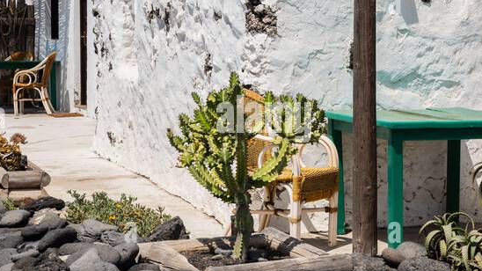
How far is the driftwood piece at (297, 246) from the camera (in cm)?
532.0
